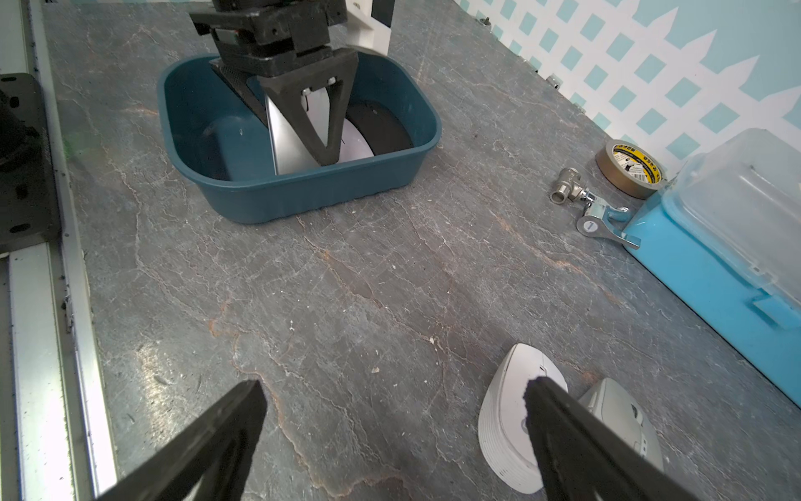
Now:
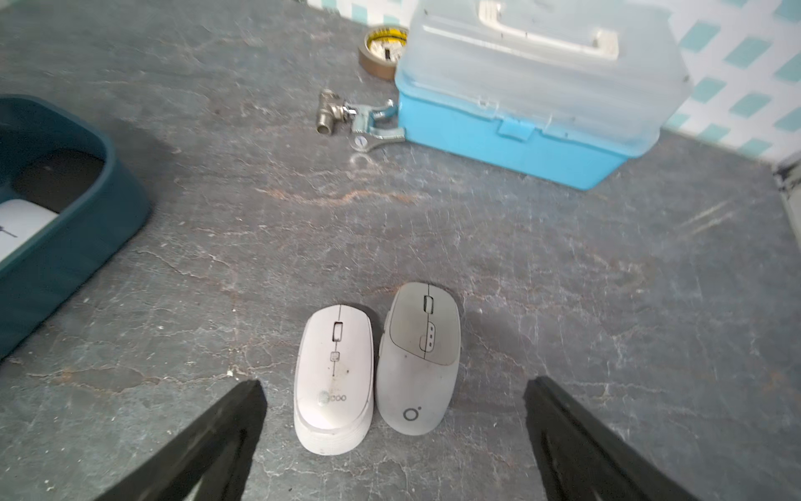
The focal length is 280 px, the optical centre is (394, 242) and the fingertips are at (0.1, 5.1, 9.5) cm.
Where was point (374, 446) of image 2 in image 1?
out of view
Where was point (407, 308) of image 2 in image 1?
[619, 405]
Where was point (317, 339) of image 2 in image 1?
[525, 370]
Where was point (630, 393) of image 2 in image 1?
out of view
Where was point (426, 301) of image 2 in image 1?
[635, 411]
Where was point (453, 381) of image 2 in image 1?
out of view
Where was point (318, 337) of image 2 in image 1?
[526, 370]
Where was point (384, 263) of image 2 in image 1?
[580, 342]
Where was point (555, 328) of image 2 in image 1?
out of view
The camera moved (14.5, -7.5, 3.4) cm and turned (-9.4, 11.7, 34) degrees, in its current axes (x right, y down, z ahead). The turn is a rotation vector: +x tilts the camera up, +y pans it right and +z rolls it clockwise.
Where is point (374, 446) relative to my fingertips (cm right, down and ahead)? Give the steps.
Match in image 1: out of view, so can't triangulate
Depth by eye: about 21.4 cm
Right of the camera: about -1.6 cm
Down from the camera: about 14.6 cm
From the fingertips = (right, down, depth) - fingertips = (-1.6, 14.6, 21.4) - (0.1, 5.1, 9.5) = (-1.7, 9.5, 11.9) cm
If I closed now, would that point be between the fingertips? no
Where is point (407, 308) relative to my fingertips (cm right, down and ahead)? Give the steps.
Match in image 1: (619, 405)
Lens distortion: small
Corrected for the turn = (619, 405) rotated by (9.4, -11.7, -34) degrees = (563, 224)
Shift in x = 563 - 407 = 156 px
Pixels from centre = 563 - 394 = 169 px
Depth = (focal length * move right - pixels from centre * move ahead) / shift = (280 * 14.5 - 169 * 3.4) / 156 = (4060 - 574.6) / 156 = 3485.4 / 156 = 22.3 cm
Right of the camera: about 1.0 cm
Down from the camera: about 4.9 cm
From the fingertips = (right, down, depth) - fingertips = (1.0, 4.9, 22.3) - (0.1, 5.1, 9.5) = (0.9, -0.2, 12.8) cm
If I closed now, would that point be between the fingertips? no
